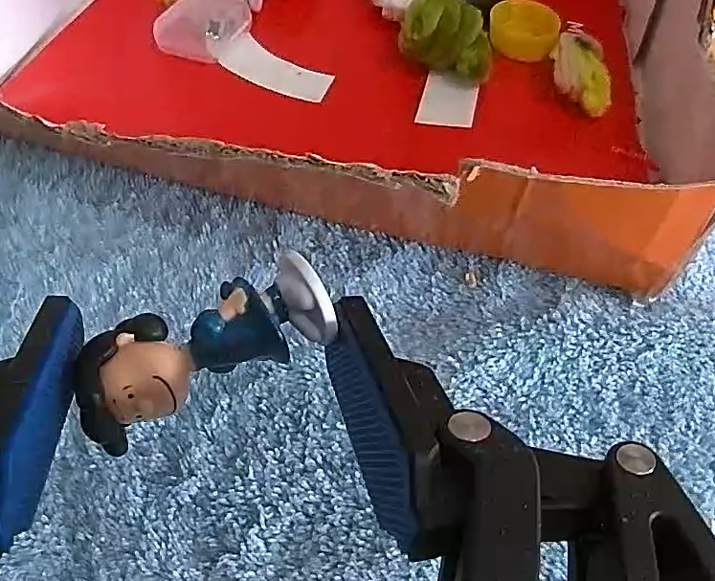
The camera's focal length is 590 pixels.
Point 187,2 and point 647,249: which one is nearer to the camera?
Options: point 187,2 | point 647,249
-> point 647,249
Can you tell how far point 368,376 is from the camera?
Options: 7.1 cm | 10.0 cm | 14.1 cm
-> 10.0 cm
Could you estimate how far point 9,7 is from the camera?
Options: 9.9 cm | 14.1 cm | 20.2 cm
-> 20.2 cm
